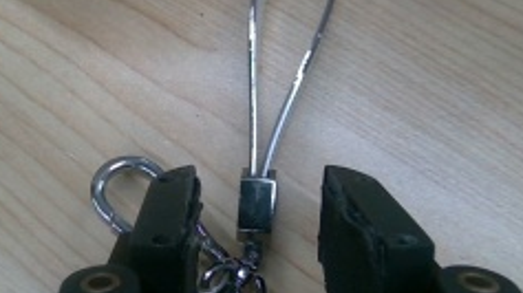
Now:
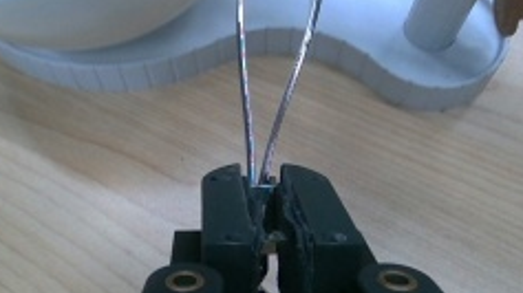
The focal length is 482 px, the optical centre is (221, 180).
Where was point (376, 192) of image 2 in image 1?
[463, 76]
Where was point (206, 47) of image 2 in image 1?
out of view
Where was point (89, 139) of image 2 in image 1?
out of view
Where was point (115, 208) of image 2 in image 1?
[113, 77]
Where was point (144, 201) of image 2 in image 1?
[150, 70]
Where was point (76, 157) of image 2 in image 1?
[64, 6]
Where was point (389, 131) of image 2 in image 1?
out of view
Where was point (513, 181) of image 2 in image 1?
out of view
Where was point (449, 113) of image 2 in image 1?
out of view
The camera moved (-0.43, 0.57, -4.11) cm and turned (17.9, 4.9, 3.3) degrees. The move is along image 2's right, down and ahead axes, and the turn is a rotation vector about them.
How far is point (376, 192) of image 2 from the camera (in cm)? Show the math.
Match in image 1: (463, 76)
Lens distortion: small
With the camera's turn undone = (463, 76) rotated by (-17.9, -4.9, -3.3) degrees = (407, 218)
Disparity in x = 407 - 376 = 31 px
Pixels from centre = 407 - 221 = 186 px
Depth = (focal length · move right - pixels from centre · move ahead) / disparity = (482 · (-0.43) - 186 · (-4.11)) / 31 = (-207.26 - (-764.46)) / 31 = 557.2 / 31 = 18.0 cm
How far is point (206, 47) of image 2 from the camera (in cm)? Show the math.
Match in image 1: out of view, so can't triangulate
Depth by eye ≈ 19.2 cm
